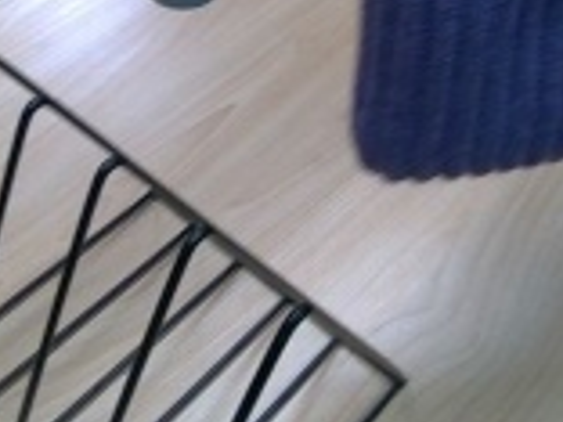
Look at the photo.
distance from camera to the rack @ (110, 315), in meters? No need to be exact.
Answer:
0.37 m
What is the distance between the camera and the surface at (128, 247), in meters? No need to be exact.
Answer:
0.39 m
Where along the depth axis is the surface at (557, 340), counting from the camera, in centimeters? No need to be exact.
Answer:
39 cm
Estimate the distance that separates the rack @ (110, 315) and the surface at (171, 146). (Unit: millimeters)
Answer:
112 mm
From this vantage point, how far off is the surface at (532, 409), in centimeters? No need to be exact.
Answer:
36 cm
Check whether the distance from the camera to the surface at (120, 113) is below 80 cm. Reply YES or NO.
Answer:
YES
